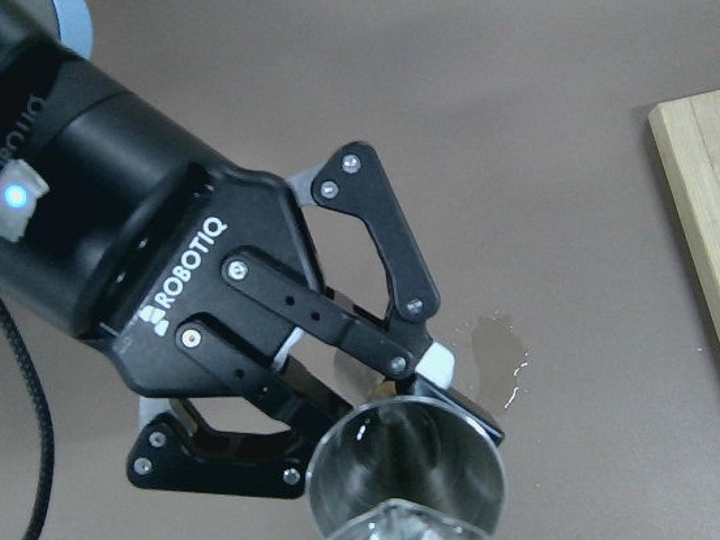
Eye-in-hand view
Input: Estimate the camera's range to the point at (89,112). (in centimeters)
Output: 17.0cm
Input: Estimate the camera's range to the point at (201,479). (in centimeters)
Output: 19.2cm
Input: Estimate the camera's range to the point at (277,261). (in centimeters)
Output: 19.0cm
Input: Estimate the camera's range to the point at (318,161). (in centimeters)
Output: 40.6cm
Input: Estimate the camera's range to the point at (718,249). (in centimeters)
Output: 36.5cm
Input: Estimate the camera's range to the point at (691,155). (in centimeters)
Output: 37.6cm
